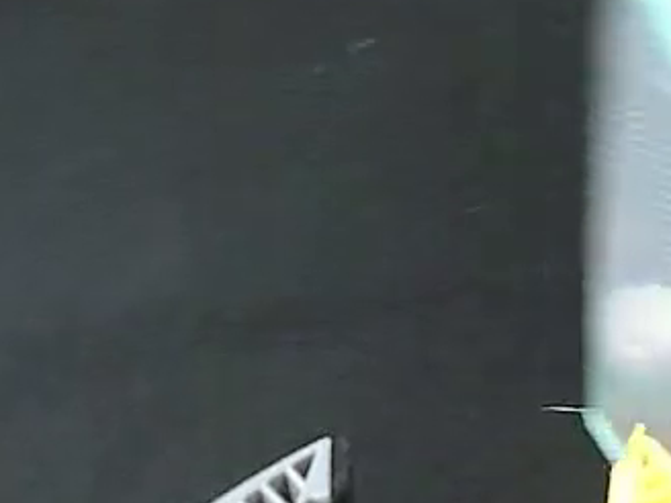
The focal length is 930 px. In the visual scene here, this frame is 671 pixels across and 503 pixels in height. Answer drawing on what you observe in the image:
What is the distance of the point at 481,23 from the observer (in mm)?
384

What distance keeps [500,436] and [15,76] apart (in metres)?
0.260

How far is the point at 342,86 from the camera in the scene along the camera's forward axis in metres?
0.382

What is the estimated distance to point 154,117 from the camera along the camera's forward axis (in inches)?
15.46

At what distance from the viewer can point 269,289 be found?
0.347m

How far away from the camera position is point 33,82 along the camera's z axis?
41.3cm

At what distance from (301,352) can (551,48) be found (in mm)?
157

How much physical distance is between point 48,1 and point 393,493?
0.273m

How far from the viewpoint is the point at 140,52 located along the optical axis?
1.344 ft

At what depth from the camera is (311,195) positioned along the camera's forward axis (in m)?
0.362

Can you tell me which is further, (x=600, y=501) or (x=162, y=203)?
(x=162, y=203)

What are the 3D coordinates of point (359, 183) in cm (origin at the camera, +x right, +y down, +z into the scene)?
(0.9, -2.6, 36.0)

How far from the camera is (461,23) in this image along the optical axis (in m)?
0.385

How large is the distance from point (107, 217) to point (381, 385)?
0.132 meters

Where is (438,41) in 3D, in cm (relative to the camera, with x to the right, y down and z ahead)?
(4.2, -8.5, 38.4)

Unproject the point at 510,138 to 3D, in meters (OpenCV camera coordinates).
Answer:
(0.067, -0.043, 0.357)

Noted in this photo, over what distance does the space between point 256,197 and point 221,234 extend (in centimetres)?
2.0

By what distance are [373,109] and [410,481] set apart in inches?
5.94

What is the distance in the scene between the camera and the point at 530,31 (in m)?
0.377
